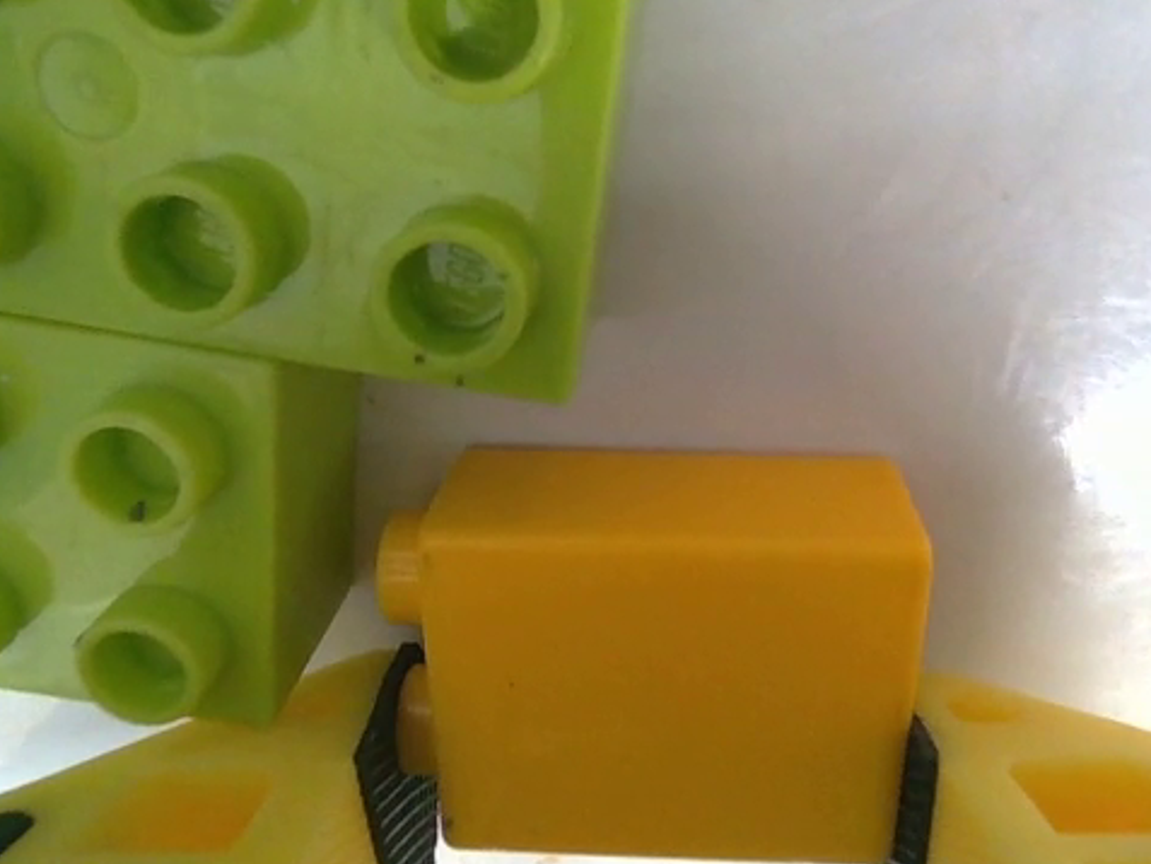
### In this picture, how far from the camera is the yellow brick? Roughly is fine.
Depth: 7 cm.

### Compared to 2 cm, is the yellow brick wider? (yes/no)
yes

